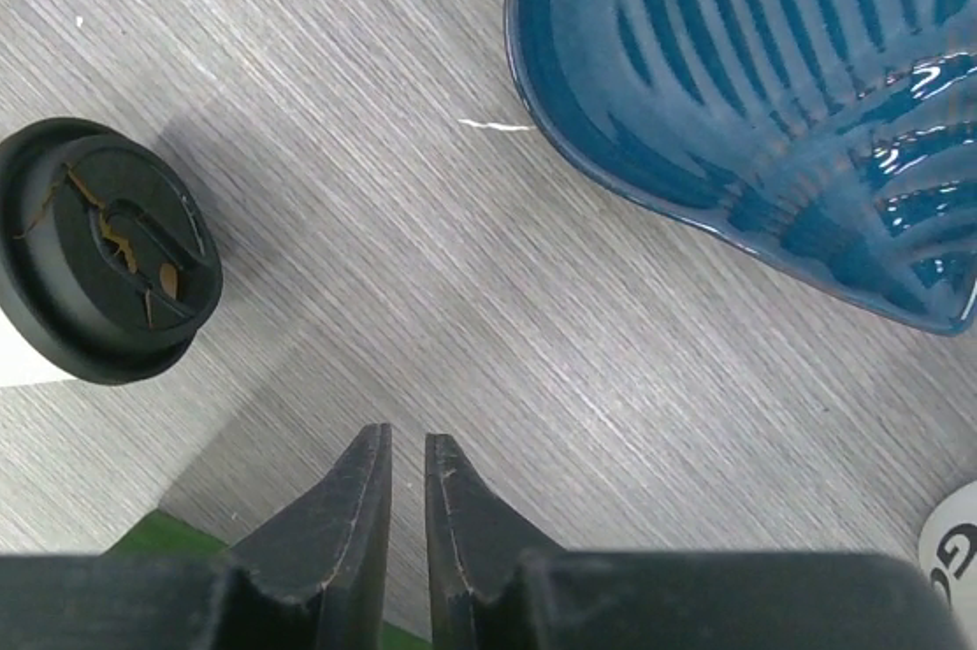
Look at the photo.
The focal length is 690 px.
The jaws are nearer to one of the takeout coffee at column 65, row 264 and the blue leaf-shaped dish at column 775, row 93, namely the takeout coffee.
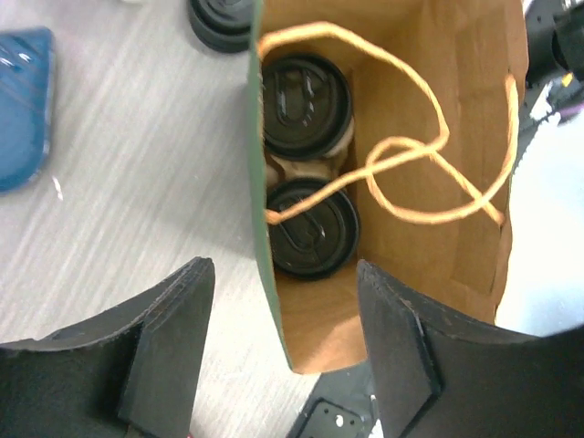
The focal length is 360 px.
The jaws are nearer to one of the bag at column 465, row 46 and the blue leaf-shaped dish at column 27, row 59, namely the bag.
